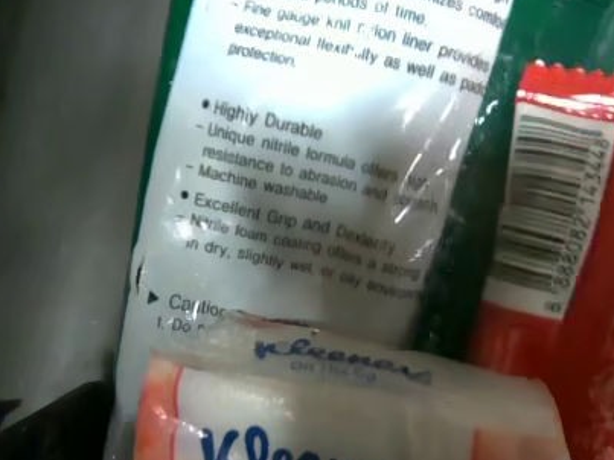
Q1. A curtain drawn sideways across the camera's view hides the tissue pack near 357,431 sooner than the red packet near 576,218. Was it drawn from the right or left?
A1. left

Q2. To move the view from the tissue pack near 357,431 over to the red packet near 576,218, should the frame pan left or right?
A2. right

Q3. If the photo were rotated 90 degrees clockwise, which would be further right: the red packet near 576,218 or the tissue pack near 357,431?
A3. the red packet

